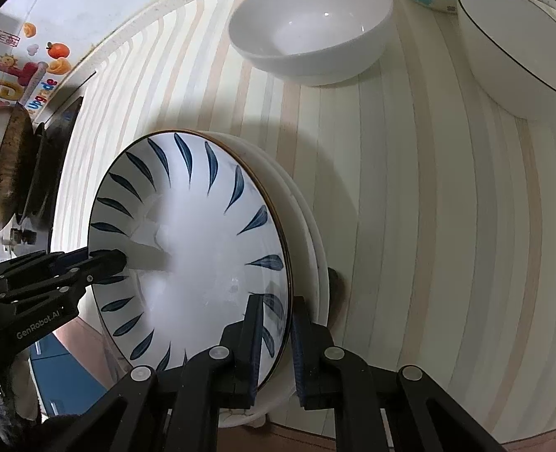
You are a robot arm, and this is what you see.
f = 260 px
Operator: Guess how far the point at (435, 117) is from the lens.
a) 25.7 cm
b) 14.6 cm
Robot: b) 14.6 cm
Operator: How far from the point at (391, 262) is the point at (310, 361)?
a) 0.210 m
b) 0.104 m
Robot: b) 0.104 m
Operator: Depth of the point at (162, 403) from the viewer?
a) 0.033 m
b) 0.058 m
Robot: b) 0.058 m
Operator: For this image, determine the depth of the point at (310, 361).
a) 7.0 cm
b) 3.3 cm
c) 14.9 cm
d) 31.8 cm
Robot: a) 7.0 cm
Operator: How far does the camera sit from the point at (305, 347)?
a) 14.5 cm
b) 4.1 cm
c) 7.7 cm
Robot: c) 7.7 cm
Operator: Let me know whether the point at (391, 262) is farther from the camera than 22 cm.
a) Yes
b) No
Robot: b) No
